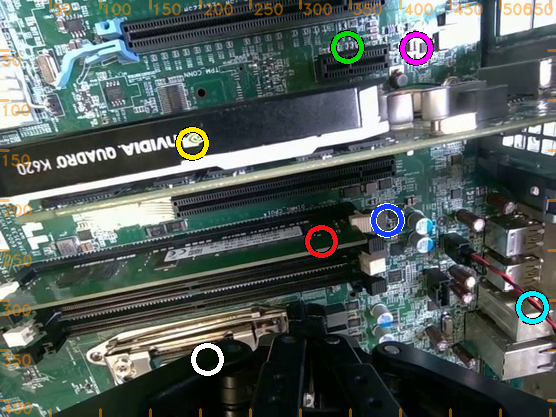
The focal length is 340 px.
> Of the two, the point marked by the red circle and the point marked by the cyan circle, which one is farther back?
The point marked by the cyan circle.
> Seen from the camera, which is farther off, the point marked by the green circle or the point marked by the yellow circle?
The point marked by the green circle.
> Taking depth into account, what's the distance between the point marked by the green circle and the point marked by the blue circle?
2.9 inches.
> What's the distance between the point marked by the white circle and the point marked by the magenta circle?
5.2 inches.
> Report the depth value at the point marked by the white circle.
3.7 inches.
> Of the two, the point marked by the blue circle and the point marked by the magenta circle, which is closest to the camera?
The point marked by the magenta circle.
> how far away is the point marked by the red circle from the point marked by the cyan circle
4.0 inches.
